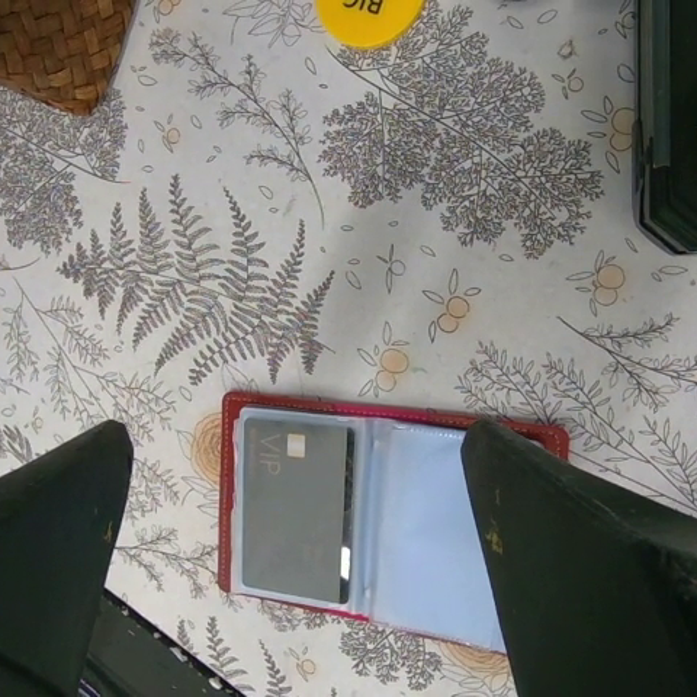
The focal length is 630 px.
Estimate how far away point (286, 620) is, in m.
0.317
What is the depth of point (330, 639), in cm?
31.0
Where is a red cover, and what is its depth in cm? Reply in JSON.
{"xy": [402, 414], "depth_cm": 28.3}
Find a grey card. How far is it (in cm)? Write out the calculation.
Position in the image: (295, 453)
Endpoints: (293, 595), (298, 423)
Size in the image = √((298 - 293)² + (595 - 423)²) = 172 px
Physical size ≈ 8.4 cm
Distance from the camera = focal length × physical size / size in the image = 630 × 8.4 / 172 = 30.8 cm
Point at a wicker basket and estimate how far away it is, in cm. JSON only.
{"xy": [38, 44], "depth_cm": 27.4}
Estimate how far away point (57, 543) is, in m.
0.104
